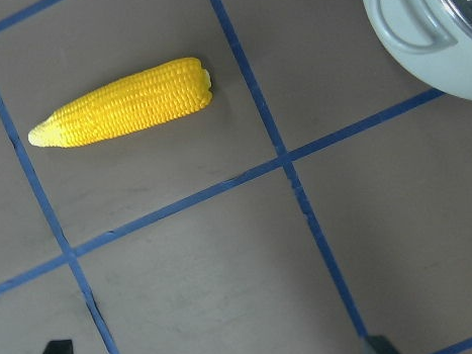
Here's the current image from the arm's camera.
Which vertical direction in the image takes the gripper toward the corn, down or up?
up
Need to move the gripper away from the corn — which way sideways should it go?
right
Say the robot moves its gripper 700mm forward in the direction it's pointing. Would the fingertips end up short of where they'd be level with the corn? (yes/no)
No.
